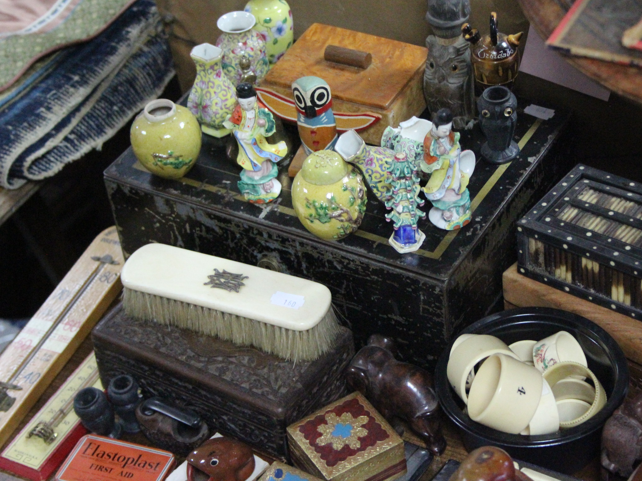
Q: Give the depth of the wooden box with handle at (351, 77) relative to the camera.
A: 1.13 m
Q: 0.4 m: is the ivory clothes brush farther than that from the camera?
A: Yes
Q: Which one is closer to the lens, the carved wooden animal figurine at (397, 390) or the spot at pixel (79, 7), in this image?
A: The carved wooden animal figurine at (397, 390)
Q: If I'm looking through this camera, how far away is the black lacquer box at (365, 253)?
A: 1.04 m
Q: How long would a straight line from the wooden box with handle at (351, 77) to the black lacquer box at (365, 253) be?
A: 0.17 m
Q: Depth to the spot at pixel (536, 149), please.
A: 1.12 m
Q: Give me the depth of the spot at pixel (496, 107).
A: 1.05 m
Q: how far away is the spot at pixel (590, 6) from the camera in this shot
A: 0.81 m
